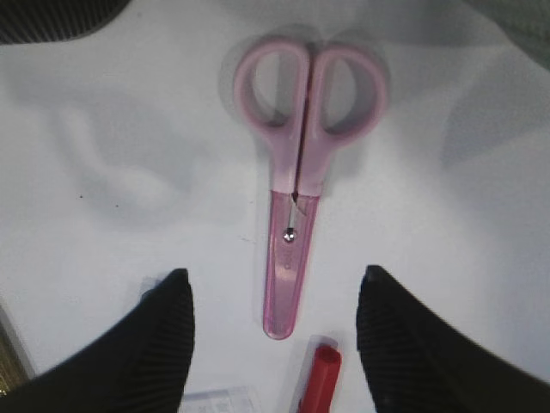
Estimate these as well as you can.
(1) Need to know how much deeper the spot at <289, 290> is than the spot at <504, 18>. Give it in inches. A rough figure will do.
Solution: The gap is 2 in.
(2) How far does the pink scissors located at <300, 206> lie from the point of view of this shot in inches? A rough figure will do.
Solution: Depth: 6 in.
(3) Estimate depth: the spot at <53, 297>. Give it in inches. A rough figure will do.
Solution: Around 8 in.
